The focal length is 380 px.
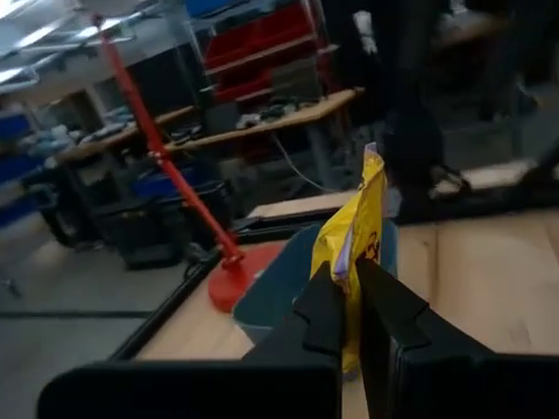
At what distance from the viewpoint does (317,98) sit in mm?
3016

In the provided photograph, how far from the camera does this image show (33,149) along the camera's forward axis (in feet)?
11.887

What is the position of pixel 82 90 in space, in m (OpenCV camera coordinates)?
(-2.208, -1.340, 4.367)

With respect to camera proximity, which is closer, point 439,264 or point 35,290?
point 439,264

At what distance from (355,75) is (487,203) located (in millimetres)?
3104

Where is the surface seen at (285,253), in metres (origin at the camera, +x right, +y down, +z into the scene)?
(0.009, 0.057, 0.491)

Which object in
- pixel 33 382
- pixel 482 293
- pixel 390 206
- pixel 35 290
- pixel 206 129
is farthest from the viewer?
pixel 35 290

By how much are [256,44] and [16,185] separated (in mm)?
2663

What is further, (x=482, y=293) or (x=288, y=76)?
(x=288, y=76)

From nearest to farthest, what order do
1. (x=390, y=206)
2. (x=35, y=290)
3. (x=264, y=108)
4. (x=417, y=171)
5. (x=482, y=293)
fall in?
(x=482, y=293)
(x=417, y=171)
(x=390, y=206)
(x=264, y=108)
(x=35, y=290)

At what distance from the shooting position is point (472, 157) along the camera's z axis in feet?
8.406

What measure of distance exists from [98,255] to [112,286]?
0.932 metres

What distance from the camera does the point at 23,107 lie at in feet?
13.247

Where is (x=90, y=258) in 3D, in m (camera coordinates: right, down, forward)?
(-1.785, 0.470, 3.672)

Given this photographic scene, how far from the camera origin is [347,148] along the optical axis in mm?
3635

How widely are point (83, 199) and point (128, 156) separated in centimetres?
57.7

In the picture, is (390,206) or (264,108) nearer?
(390,206)

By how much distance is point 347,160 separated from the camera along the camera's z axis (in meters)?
3.601

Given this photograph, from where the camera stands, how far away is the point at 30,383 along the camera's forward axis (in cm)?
210.5

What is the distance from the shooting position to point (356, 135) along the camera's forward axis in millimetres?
3882

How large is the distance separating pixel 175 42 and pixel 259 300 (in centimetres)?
442.0

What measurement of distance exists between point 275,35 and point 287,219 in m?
3.122

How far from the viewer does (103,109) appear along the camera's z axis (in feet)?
14.625
